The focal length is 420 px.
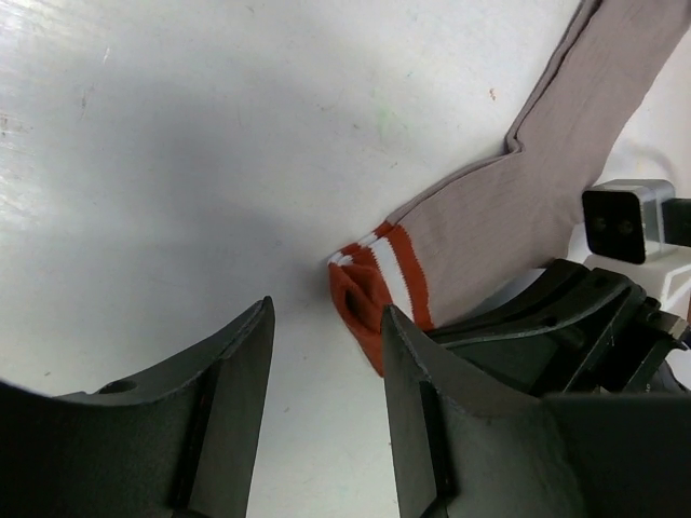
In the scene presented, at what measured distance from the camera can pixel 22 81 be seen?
113mm

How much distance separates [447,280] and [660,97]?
197 mm

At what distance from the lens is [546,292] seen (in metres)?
0.226

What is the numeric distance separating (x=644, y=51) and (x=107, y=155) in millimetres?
291

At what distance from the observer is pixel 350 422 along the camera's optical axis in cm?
23.0

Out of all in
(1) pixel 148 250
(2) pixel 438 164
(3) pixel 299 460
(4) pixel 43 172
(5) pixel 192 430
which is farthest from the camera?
(3) pixel 299 460

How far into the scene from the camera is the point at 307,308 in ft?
0.616

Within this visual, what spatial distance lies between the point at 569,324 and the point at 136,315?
18.9 cm

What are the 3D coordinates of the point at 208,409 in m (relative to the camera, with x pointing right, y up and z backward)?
(-0.026, -0.028, -0.080)

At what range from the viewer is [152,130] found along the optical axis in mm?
133

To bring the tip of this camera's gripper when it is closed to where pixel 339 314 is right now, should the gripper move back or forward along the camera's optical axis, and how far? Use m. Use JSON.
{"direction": "forward", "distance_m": 0.048}

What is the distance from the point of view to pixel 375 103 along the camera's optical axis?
0.170 metres

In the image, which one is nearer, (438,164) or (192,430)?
(192,430)

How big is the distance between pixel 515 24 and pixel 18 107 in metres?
0.196

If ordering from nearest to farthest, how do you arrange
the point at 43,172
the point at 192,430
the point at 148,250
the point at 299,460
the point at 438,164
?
the point at 192,430 → the point at 43,172 → the point at 148,250 → the point at 438,164 → the point at 299,460

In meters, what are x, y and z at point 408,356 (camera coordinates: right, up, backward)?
(0.015, -0.021, -0.095)

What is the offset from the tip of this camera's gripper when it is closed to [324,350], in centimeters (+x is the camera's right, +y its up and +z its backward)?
(-0.3, -2.4, -5.2)

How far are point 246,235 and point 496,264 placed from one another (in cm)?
15.1

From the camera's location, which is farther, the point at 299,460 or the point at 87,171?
the point at 299,460

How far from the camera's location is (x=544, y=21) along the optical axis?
200 millimetres

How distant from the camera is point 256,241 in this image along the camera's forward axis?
16.5 cm

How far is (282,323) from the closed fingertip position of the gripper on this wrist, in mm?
41

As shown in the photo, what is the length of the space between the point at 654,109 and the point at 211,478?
33.3 cm

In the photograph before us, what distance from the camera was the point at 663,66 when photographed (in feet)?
0.861

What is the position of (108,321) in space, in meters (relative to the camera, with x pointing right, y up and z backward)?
(-0.082, -0.021, -0.146)

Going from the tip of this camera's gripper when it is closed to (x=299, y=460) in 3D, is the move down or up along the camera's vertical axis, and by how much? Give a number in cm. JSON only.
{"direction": "down", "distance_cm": 8.6}

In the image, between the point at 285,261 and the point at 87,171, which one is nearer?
the point at 87,171
